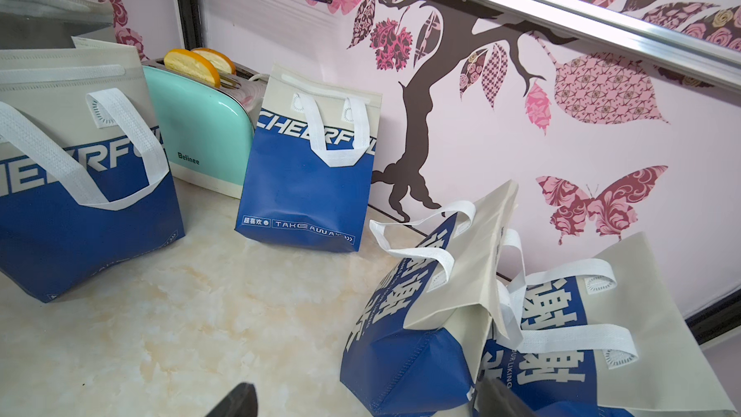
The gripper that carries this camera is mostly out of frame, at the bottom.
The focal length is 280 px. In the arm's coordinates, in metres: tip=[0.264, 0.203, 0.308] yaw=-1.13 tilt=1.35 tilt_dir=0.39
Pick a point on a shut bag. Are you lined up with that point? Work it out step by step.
Shut bag: pixel (307, 184)
Where the gripper would land, going straight down: below the picture
Error right in the picture ≈ -0.069 m
Error up in the picture ≈ 0.343 m
Picture right, in the arm's axes = (cos(yaw), sin(yaw)) = (cos(-1.13), sin(-1.13)) = (0.427, -0.904)
Picture up, in the arm's axes = (-sin(yaw), cos(yaw)) = (0.904, 0.427)
Move = error right * picture right + error up * picture up = -0.069 * (0.427, -0.904) + 0.343 * (0.904, 0.427) = (0.281, 0.209) m
Target = tip + move = (0.264, 0.203) + (0.281, 0.209) = (0.545, 0.412) m
Distance to move = sqrt(0.281^2 + 0.209^2) = 0.350 m
Lined up (within 0.02 m)? 0.350 >= 0.02, so no
